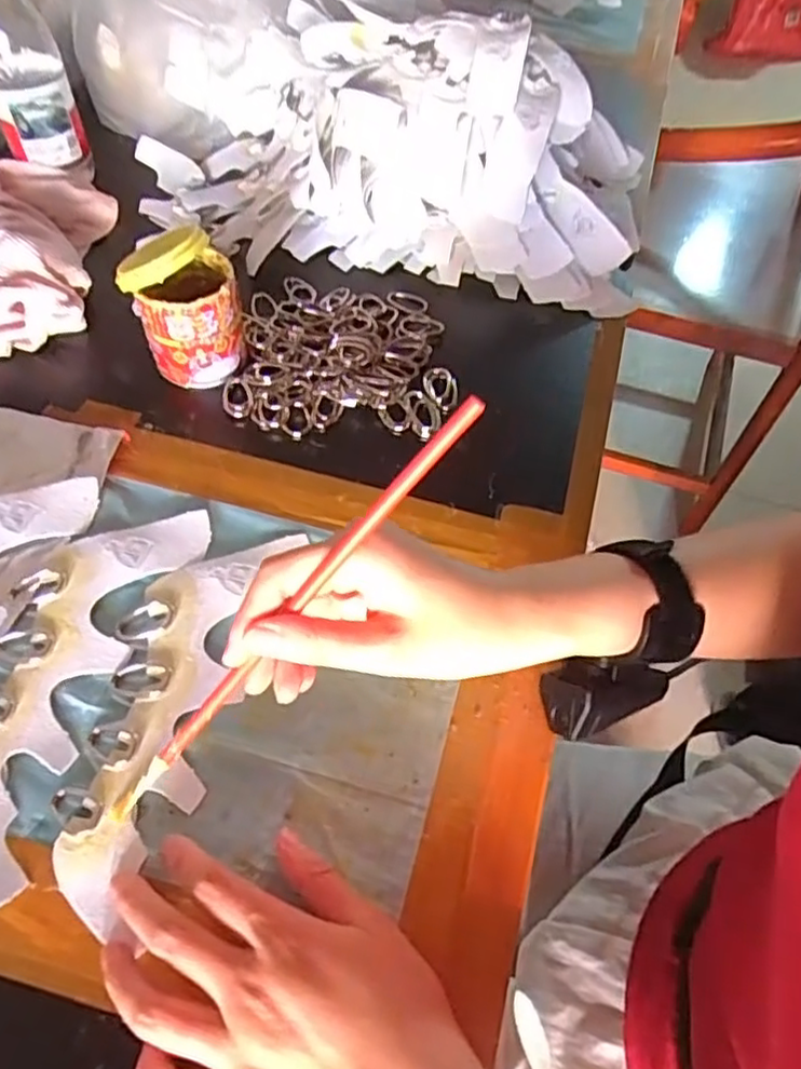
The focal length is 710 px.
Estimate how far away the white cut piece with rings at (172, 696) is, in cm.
36.7
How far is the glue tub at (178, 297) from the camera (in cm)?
47.3
